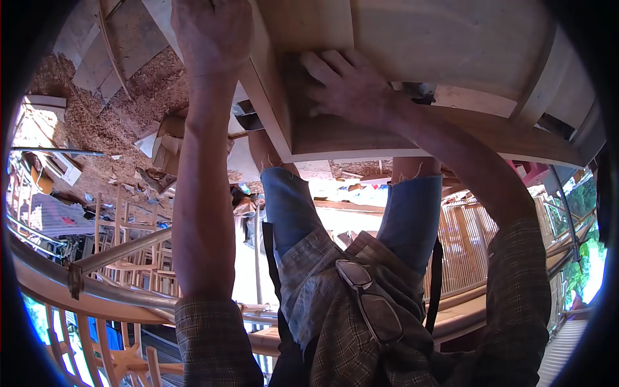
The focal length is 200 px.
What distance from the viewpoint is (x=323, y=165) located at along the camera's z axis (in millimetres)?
1143

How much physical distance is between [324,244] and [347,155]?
0.637ft

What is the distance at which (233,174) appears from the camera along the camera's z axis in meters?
1.27

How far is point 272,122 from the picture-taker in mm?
210

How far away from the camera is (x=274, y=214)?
0.42m

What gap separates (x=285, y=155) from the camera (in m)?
0.27

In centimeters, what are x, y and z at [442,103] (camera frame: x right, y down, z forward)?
(53.8, -38.2, 60.4)

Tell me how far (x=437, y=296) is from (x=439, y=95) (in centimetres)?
71.8

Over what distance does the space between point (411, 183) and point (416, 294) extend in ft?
0.73

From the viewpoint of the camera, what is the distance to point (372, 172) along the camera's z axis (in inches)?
47.82

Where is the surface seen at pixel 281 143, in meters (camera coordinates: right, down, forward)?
(-0.038, -0.070, 0.247)

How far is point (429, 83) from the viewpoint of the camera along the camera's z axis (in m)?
0.25

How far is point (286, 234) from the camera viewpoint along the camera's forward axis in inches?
15.78

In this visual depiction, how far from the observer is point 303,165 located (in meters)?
1.16

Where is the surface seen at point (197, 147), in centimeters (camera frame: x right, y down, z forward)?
(-8.3, -3.7, 12.5)
